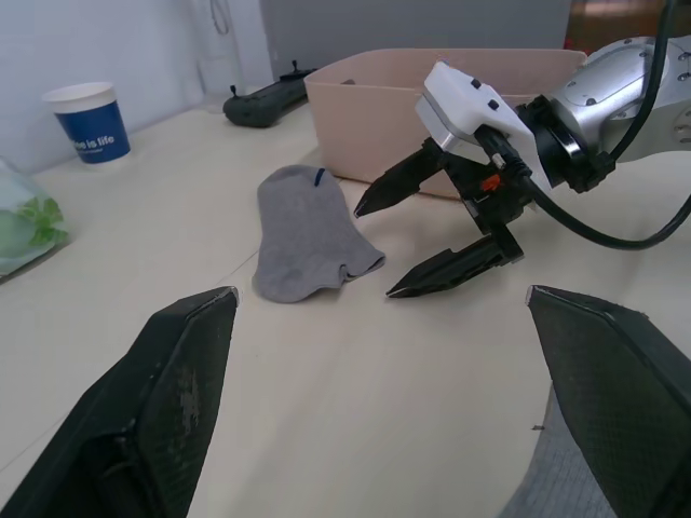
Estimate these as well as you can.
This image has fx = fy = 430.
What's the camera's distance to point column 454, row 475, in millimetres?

Approximately 184 millimetres.

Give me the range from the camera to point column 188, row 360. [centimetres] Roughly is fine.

Approximately 7 centimetres.

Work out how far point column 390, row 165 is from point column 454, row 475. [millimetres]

Approximately 277 millimetres.

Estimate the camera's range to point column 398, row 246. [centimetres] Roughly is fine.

Approximately 33 centimetres.

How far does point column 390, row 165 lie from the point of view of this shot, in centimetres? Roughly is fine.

Approximately 40 centimetres.

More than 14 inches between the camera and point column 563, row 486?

No.

